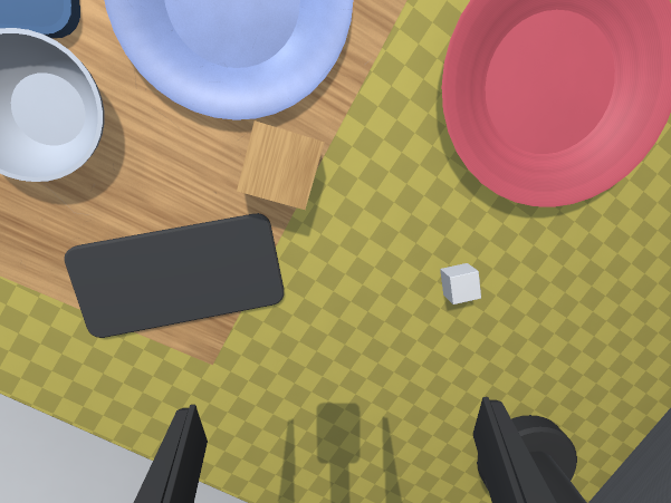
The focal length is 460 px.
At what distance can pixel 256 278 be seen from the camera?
35.9 cm

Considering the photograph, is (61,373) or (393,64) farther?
(61,373)

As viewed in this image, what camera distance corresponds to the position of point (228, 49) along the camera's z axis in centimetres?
31.8

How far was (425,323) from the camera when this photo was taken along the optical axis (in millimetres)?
396

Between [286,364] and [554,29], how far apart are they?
336 mm

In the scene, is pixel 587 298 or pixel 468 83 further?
pixel 587 298

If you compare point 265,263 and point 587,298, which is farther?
point 587,298

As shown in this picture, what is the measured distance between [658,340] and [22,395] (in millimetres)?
559

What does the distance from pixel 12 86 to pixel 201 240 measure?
0.16 m

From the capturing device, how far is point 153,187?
34.0cm

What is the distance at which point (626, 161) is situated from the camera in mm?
359

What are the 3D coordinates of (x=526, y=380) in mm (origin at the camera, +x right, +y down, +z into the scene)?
(176, 119, 423)

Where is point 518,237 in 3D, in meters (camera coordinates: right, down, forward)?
(0.153, -0.012, 0.385)

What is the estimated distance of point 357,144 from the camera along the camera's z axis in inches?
13.78

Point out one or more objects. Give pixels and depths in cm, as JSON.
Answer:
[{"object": "block", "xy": [279, 165], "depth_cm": 30.1}, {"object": "bowl", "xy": [32, 106], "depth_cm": 31.3}, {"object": "phone", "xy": [175, 274], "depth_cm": 35.0}, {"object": "plate", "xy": [231, 40], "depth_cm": 31.7}]

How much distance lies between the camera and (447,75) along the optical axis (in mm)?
324

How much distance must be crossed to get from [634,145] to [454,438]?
29.4cm

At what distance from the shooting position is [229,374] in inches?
15.22
